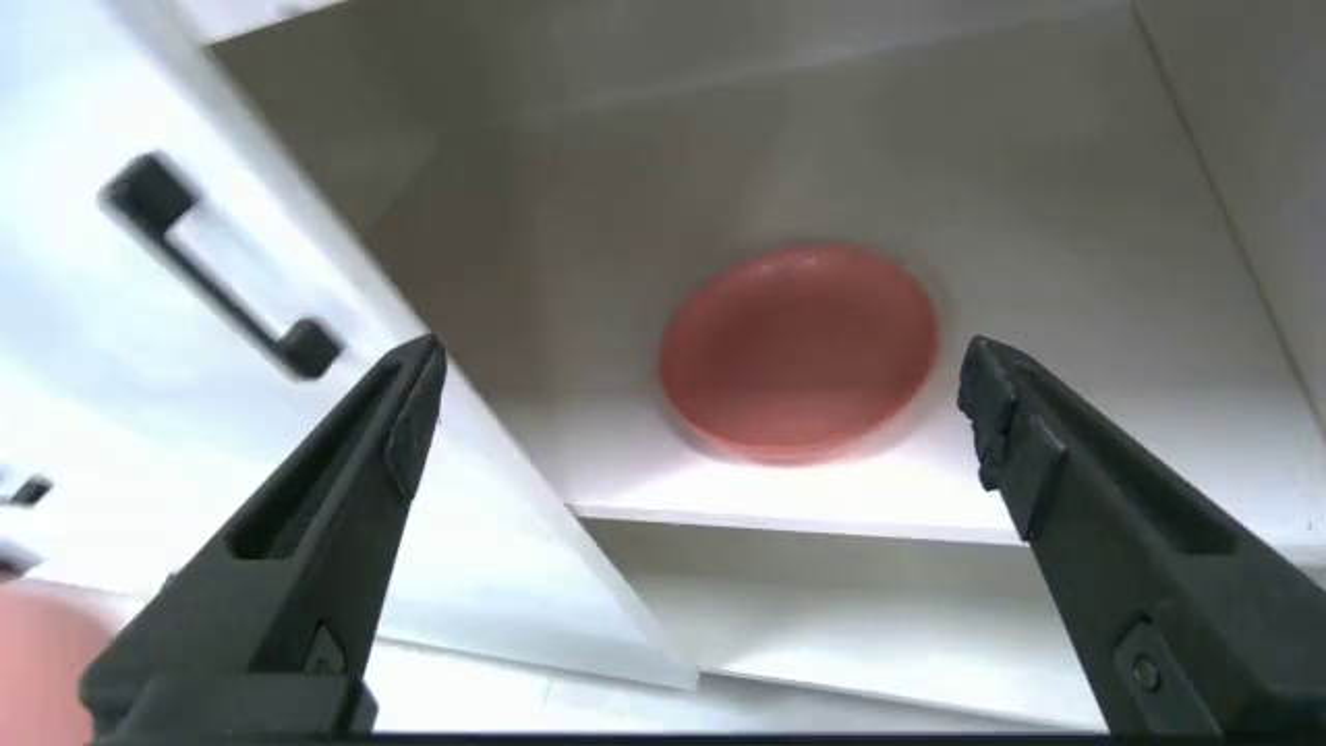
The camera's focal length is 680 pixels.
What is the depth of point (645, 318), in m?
0.485
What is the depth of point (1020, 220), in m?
0.420
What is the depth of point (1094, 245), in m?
0.388
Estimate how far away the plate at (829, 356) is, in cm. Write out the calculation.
Actual span ≈ 16.8 cm
Edge pixels: (659, 356), (937, 356)
Span in the image = 937 - 659 = 278 px
Depth = focal length · actual span / span in the image = 680 · 16.8 / 278 = 41.1 cm
